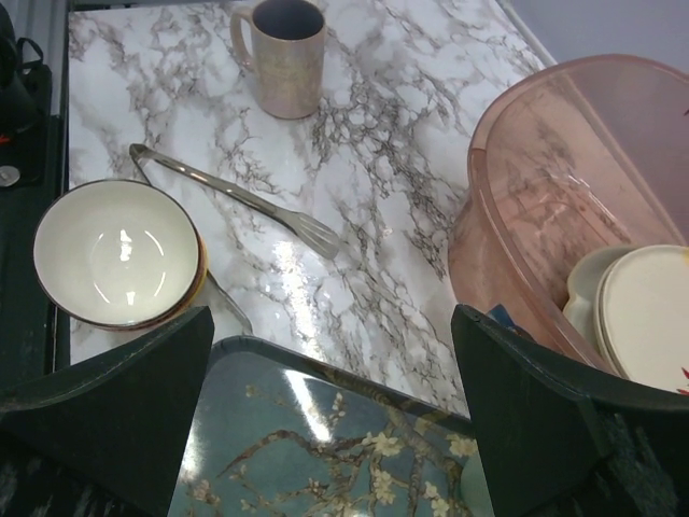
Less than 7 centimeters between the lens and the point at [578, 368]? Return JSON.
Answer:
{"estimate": false}
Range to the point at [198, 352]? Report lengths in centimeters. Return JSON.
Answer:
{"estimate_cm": 13.6}
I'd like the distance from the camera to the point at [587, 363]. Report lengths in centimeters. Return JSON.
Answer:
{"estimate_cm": 27.1}
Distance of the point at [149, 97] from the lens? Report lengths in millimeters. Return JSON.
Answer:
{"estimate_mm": 554}
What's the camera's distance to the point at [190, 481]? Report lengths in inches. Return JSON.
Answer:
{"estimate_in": 13.6}
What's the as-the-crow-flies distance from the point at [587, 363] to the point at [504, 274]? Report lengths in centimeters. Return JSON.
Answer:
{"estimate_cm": 8.1}
